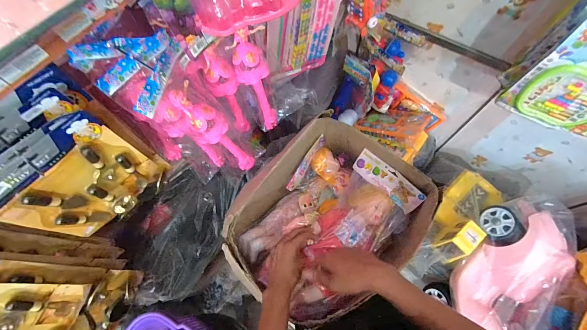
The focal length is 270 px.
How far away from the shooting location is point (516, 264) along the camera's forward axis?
99.2cm

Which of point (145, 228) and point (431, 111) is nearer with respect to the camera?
point (145, 228)

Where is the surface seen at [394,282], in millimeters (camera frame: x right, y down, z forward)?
(155, 180, 416)

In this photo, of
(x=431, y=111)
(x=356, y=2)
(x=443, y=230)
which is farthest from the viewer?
(x=431, y=111)

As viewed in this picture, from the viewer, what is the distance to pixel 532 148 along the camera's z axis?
1162 millimetres

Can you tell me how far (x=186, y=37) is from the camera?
1.176 feet

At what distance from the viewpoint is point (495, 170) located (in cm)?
138.7

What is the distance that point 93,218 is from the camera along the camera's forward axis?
58.2 cm

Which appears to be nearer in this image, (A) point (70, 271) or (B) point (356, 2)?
(A) point (70, 271)

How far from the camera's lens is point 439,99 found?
1259 mm

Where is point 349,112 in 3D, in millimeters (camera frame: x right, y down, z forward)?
(243, -228, 1174)

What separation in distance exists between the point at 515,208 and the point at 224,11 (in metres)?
1.24

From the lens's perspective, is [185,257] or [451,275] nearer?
[185,257]

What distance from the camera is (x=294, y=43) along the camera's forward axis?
2.494 ft

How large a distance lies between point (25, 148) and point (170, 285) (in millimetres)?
745

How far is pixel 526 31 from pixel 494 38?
0.273ft

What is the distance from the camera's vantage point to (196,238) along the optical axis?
40.47 inches

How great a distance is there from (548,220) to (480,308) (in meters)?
0.42

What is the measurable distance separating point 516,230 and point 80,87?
1.39 meters

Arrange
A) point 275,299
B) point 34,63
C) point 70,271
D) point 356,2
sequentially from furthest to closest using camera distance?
point 356,2
point 70,271
point 275,299
point 34,63

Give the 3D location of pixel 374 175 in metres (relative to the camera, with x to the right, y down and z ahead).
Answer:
(0.220, 0.029, 0.741)

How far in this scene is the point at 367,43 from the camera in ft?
3.35

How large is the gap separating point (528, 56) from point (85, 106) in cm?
103.2
